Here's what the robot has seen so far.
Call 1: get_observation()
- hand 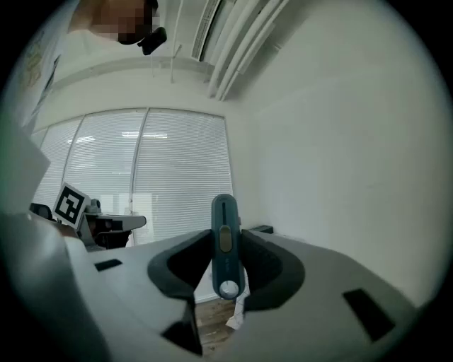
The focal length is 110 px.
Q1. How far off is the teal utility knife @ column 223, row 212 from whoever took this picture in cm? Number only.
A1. 10.6

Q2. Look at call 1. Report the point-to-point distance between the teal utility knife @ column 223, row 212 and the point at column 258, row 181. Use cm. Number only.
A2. 120.8

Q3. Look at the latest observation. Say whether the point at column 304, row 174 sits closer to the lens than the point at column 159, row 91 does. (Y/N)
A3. Y.

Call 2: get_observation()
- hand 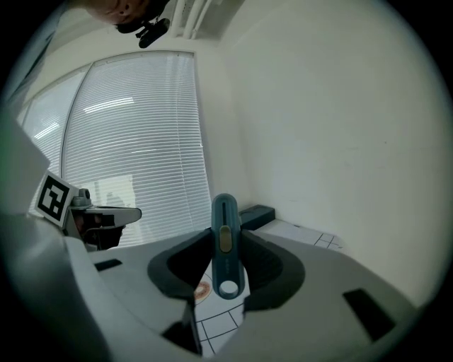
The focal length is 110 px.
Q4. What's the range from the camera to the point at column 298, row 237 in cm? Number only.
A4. 36.3

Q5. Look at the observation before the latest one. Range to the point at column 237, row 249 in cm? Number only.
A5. 9.2

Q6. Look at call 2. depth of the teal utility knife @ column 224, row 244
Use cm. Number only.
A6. 9.2

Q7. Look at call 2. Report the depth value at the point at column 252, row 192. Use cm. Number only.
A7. 74.5

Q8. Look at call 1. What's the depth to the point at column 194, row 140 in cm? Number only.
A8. 119.5

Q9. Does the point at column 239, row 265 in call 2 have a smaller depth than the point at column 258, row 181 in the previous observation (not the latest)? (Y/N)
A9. Y.

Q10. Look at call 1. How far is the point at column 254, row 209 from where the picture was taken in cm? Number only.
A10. 123.2

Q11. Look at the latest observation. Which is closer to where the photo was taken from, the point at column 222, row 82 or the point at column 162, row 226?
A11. point at column 162, row 226

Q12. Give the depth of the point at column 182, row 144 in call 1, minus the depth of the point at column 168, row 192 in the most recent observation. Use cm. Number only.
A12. 53.5

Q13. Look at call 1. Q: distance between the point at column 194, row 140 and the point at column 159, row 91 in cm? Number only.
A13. 102.3

